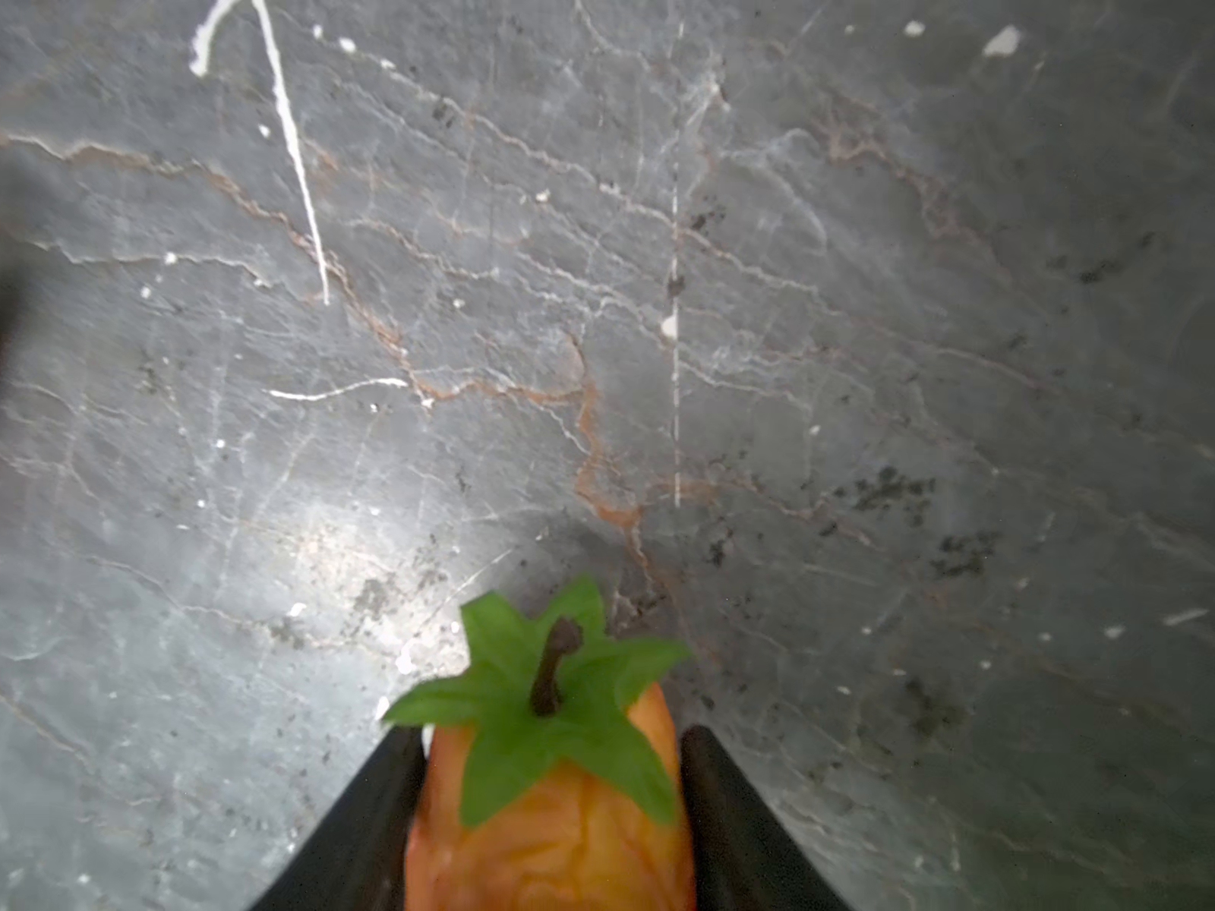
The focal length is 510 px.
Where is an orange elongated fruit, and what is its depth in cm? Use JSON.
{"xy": [550, 821], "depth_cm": 6.8}
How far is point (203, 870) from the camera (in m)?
0.129
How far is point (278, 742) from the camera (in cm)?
12.3
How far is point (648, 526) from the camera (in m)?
0.108
